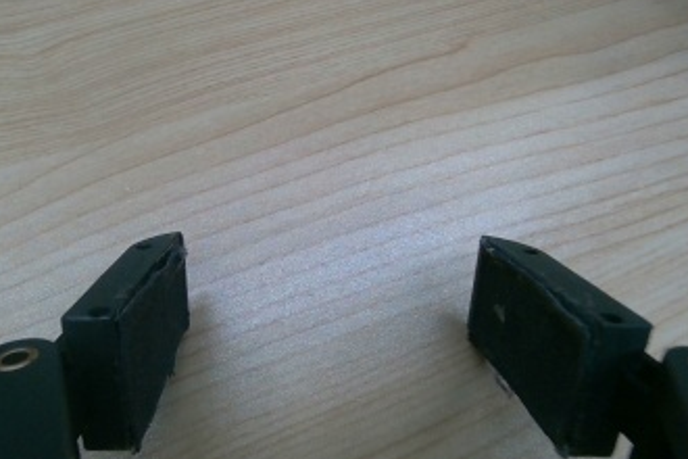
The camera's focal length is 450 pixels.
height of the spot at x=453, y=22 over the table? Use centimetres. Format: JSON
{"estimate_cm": 0.0}
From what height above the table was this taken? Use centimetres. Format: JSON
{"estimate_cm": 10.2}
